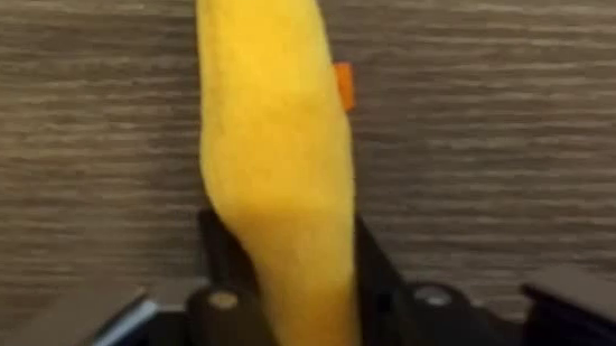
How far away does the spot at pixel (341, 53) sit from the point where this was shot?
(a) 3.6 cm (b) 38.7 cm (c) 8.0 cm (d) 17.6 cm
d
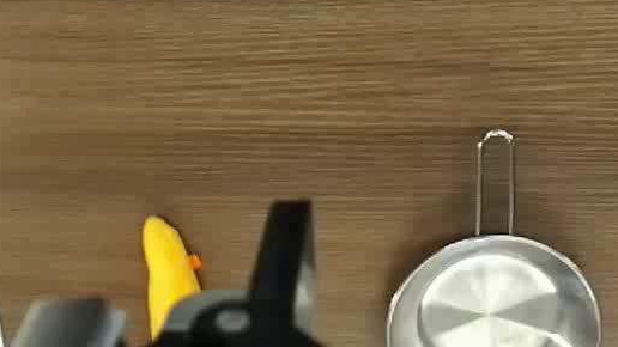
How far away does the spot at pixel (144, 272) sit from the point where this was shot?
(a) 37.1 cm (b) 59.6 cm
b
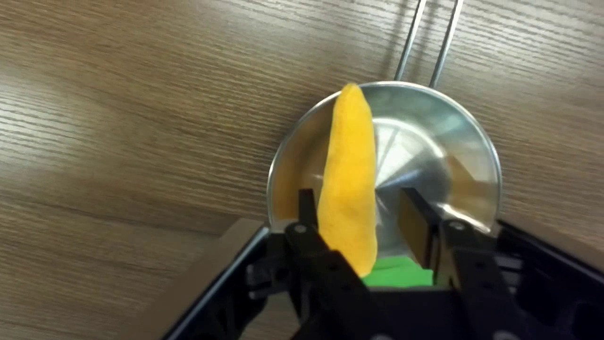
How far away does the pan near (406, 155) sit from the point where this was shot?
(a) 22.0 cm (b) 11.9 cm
a
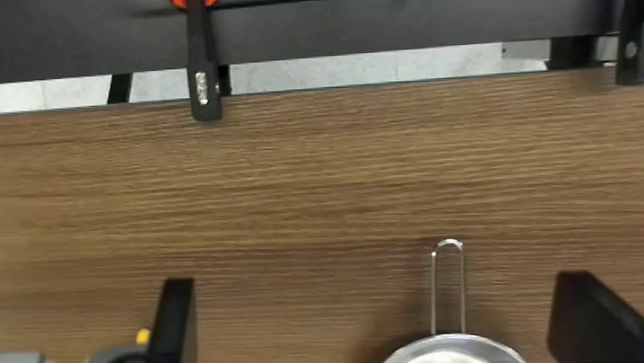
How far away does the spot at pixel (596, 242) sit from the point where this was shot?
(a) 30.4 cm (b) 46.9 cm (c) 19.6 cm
b
